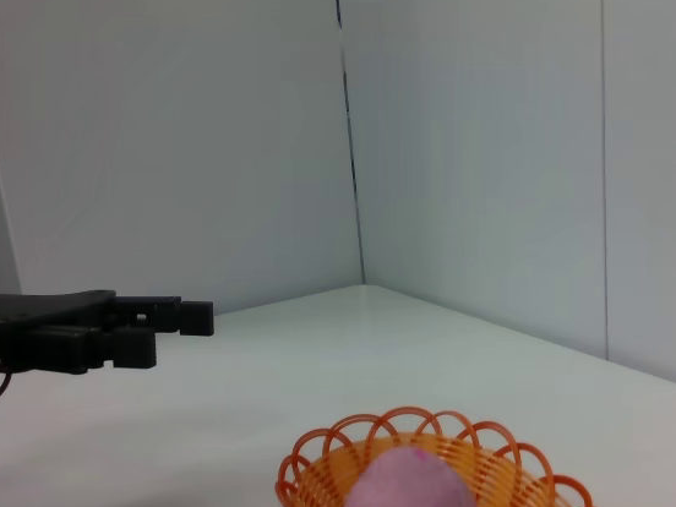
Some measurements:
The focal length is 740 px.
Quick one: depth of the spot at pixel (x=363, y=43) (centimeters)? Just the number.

85.2

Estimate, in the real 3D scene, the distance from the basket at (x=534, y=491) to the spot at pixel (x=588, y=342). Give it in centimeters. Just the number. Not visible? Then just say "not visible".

29.2

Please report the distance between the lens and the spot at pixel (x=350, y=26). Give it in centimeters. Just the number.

86.9

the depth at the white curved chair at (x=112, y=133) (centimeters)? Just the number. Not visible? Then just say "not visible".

not visible

